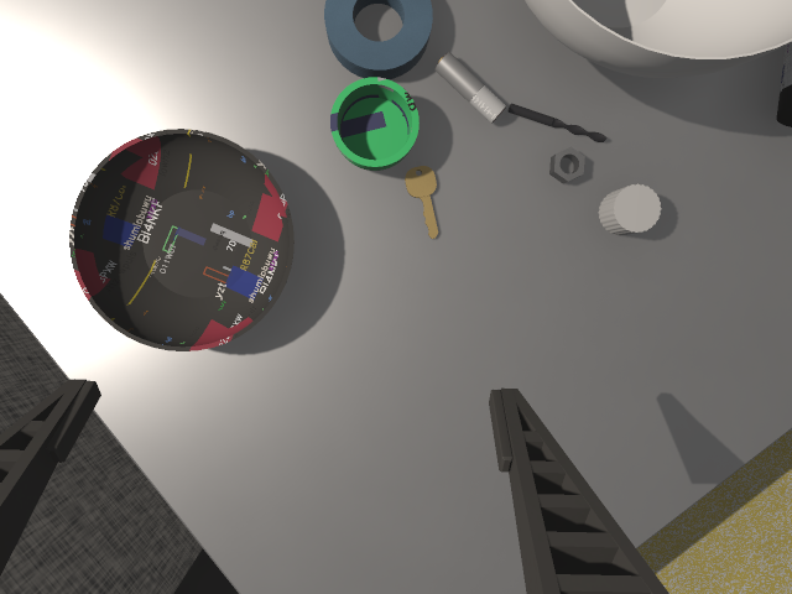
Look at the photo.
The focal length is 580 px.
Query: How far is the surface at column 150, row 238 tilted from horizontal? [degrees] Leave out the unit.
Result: 0
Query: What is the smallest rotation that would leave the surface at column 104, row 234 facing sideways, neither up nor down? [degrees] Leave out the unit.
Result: 48
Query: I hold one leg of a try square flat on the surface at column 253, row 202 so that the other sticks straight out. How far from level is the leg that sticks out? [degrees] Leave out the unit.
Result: 57
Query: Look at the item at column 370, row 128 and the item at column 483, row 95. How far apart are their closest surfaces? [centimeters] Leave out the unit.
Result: 3
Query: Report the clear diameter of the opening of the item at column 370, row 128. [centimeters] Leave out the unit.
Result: 5
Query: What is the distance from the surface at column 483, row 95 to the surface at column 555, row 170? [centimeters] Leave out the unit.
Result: 7
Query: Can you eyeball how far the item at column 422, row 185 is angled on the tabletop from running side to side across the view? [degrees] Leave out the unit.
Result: 77
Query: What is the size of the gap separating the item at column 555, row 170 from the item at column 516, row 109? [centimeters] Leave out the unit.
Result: 1
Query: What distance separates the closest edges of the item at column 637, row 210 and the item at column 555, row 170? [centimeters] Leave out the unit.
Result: 2
